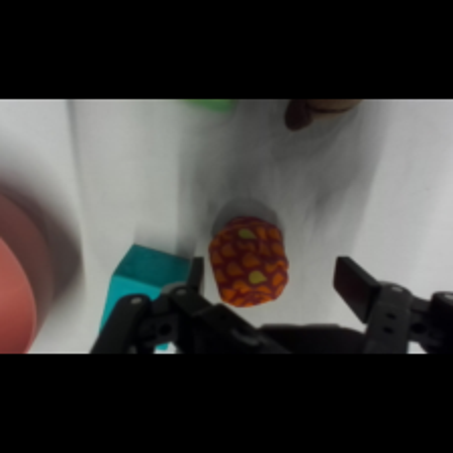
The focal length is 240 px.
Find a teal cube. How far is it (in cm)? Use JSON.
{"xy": [148, 274], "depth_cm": 18.4}
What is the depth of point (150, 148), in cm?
19.0
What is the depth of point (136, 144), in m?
0.188
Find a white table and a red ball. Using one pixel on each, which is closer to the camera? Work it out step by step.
White table: pixel (142, 172), depth ≈ 19.5 cm
Red ball: pixel (249, 261), depth ≈ 17.0 cm
Depths: 17.0 < 19.5
Closer: red ball
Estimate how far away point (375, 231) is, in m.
0.217
